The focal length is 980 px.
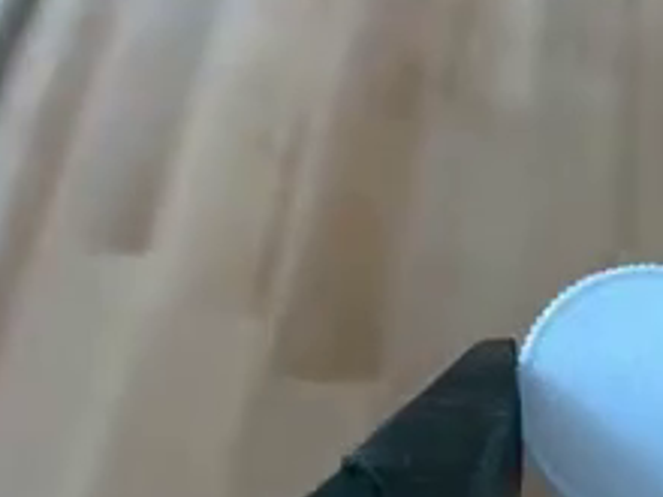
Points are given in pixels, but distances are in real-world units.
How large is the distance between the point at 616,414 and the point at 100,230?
1.041 ft

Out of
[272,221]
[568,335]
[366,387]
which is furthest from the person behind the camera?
[272,221]

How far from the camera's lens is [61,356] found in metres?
0.367

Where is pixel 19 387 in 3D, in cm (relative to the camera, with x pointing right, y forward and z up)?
(-10.2, 36.4, -4.7)

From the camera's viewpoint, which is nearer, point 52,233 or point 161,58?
point 52,233

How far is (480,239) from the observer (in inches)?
13.98

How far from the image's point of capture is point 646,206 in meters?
0.348

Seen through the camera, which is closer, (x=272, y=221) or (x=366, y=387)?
(x=366, y=387)

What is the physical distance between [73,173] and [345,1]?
12.8 cm

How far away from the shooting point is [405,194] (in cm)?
37.1

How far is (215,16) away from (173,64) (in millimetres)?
29

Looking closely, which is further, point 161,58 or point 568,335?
point 161,58

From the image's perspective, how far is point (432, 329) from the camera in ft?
1.125

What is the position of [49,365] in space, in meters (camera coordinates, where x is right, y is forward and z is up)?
(-0.093, 0.366, -0.040)

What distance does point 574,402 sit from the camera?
9.3cm

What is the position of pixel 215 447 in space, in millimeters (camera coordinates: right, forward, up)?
(-36, 339, -65)

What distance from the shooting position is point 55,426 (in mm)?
355

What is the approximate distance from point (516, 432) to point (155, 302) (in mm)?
291

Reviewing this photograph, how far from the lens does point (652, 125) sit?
364mm

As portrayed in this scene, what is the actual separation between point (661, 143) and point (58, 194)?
22.9 cm

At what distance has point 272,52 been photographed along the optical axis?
41.5cm

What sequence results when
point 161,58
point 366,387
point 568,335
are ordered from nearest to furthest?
point 568,335 < point 366,387 < point 161,58

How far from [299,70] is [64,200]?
0.101 metres
